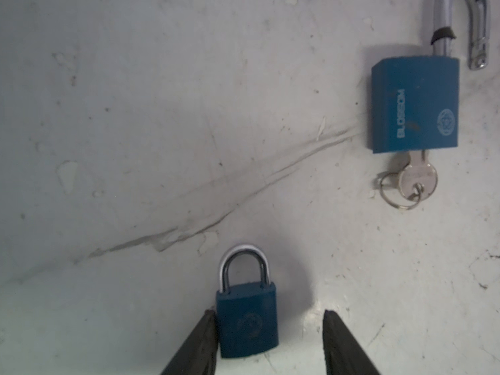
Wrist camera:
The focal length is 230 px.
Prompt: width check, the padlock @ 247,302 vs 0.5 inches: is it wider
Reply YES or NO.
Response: YES.

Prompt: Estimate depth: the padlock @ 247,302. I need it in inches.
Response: 3.5 inches.

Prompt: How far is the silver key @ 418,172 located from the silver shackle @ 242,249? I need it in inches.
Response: 3.3 inches.

